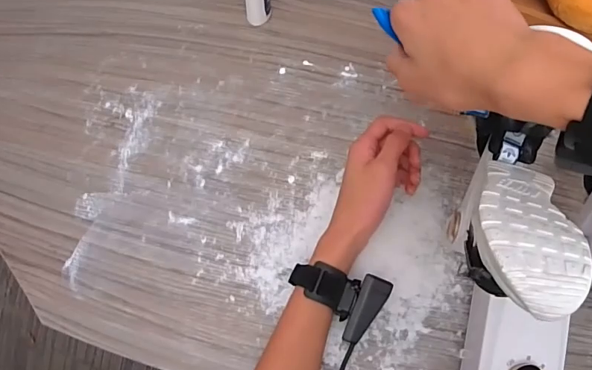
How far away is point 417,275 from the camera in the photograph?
47.5 centimetres

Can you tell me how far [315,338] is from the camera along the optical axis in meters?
0.411

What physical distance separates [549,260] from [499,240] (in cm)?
3.2

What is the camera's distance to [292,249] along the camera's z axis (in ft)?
1.627

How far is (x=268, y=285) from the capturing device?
0.483m

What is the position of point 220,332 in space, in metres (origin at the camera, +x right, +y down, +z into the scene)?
(-0.085, 0.152, 0.466)

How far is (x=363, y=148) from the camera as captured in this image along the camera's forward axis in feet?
1.513

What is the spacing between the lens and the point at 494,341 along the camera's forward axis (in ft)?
1.239

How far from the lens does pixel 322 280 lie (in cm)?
41.4

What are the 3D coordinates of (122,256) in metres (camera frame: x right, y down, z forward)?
(-0.206, 0.077, 0.504)

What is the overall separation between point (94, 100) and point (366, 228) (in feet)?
1.375

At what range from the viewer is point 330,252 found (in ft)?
1.392

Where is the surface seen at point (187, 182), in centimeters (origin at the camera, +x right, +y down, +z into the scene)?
(-12.8, -0.4, 53.1)

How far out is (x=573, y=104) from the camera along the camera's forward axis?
7.82 inches
